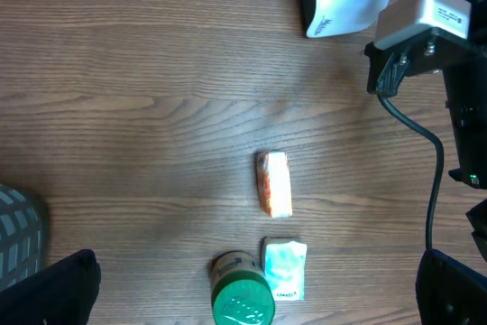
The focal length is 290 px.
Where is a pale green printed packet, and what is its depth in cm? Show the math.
Position in the image: (283, 249)
Opposite edges: (284, 238), (284, 300)
Span in the image = 300 - 238 = 62 px
True span ≈ 7.6 cm
Depth = focal length · true span / span in the image = 290 · 7.6 / 62 = 35.5 cm
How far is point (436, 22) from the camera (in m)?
0.18
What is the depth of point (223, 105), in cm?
37.0
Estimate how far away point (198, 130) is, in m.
0.37
